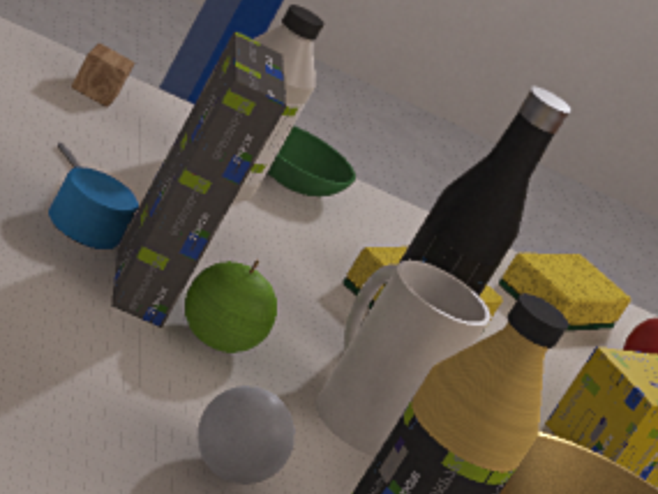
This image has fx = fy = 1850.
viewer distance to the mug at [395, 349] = 1.16 m
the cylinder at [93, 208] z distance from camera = 1.23 m
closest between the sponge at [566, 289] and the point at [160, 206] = The point at [160, 206]
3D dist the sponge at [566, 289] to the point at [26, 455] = 0.66 m
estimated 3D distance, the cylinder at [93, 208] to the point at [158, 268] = 0.08 m
